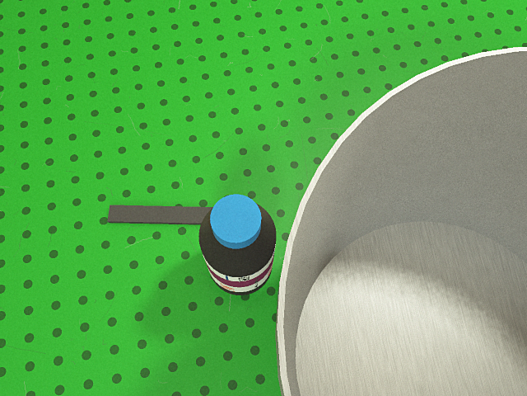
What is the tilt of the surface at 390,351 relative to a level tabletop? 0°
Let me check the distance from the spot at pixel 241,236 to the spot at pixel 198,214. 4.9 inches
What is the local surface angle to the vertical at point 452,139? 5°
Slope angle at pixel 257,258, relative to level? 61°
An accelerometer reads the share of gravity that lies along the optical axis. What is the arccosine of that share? 21°
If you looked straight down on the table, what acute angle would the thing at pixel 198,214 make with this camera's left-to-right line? 1°
